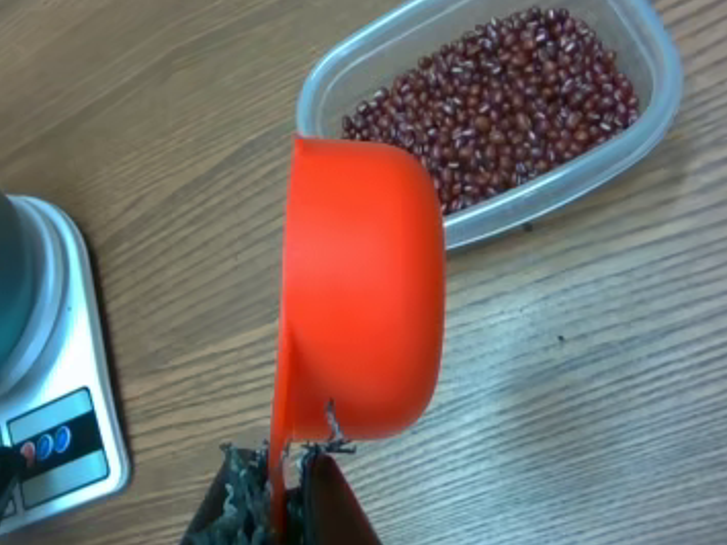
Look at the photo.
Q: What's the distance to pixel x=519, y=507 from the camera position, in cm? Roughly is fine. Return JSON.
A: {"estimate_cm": 32}
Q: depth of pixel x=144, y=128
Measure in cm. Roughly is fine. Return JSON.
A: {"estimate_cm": 45}
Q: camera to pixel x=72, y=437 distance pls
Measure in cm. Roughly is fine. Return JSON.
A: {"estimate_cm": 39}
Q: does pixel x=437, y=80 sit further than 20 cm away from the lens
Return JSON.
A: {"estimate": true}
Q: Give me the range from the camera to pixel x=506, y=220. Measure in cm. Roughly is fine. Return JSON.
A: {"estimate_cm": 28}
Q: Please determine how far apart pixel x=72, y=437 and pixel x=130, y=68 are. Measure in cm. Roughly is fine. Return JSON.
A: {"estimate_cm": 27}
